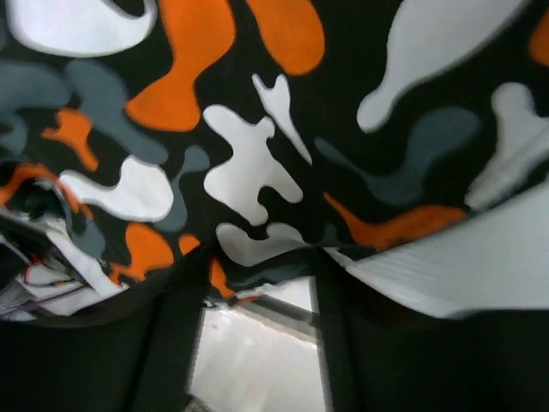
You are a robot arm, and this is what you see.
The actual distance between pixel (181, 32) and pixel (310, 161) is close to 6cm.
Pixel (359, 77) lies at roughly 10cm from the camera.
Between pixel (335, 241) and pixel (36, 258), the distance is 42cm.
